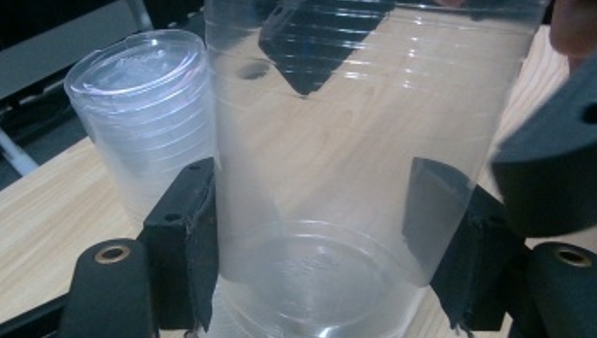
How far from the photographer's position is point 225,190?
0.080 meters

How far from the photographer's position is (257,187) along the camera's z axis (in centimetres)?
7.4

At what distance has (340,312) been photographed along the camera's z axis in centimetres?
8.3

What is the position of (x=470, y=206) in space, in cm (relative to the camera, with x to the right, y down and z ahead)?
(3.7, 0.8, 8.3)

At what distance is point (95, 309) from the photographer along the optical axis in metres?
0.056

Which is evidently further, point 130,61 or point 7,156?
point 7,156

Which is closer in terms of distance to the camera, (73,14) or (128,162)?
(128,162)

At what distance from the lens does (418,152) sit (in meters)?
0.066

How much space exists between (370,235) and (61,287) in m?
0.299

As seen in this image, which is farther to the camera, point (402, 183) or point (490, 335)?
point (490, 335)

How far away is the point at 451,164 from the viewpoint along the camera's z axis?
0.067m

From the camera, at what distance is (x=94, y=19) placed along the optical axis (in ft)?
4.889

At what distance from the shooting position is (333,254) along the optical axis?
0.077 meters

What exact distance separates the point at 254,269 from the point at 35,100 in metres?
2.154

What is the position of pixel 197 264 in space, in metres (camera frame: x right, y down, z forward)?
(-0.021, 0.020, 0.078)

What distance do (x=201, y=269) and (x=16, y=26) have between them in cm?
182.5

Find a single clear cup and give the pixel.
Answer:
(349,140)

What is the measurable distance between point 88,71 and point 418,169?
116mm
